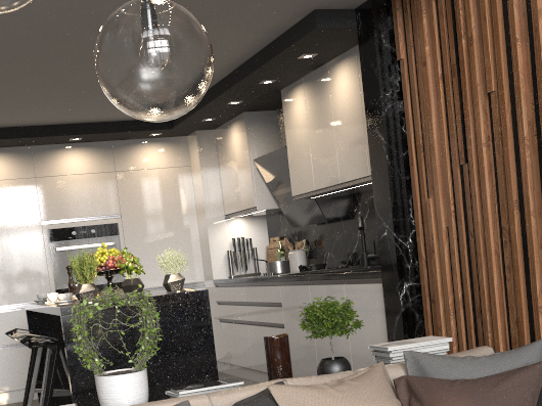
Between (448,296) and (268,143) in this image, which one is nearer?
(448,296)

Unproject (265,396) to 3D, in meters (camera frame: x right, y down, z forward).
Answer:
(-0.02, 0.72, 3.31)

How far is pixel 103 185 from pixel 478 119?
189 inches

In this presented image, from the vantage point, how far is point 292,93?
679 centimetres

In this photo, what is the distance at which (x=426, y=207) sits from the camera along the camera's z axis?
4920 mm

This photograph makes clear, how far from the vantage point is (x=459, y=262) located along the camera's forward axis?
186 inches

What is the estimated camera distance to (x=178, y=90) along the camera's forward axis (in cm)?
178

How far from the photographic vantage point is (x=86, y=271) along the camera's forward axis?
5.35 meters

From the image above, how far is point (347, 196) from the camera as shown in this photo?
702 cm

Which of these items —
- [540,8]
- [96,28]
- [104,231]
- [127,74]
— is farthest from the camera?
[104,231]

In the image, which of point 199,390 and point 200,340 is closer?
point 199,390

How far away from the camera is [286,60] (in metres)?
6.01

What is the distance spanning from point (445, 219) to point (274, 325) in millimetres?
2604

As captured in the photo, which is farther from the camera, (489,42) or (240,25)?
(240,25)

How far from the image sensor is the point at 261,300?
23.9 feet

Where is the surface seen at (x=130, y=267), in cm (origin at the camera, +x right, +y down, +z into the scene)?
(-85, 39, 540)

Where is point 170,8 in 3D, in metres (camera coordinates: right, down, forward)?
(-0.19, -0.36, 1.79)

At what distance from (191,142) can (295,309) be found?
105 inches

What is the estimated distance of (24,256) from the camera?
26.8 feet

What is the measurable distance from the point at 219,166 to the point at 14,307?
2299 millimetres

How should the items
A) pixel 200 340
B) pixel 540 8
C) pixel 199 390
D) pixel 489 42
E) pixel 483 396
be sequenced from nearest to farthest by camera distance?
pixel 483 396 → pixel 199 390 → pixel 540 8 → pixel 489 42 → pixel 200 340

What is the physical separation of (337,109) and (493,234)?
6.44 ft

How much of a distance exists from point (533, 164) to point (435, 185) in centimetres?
81
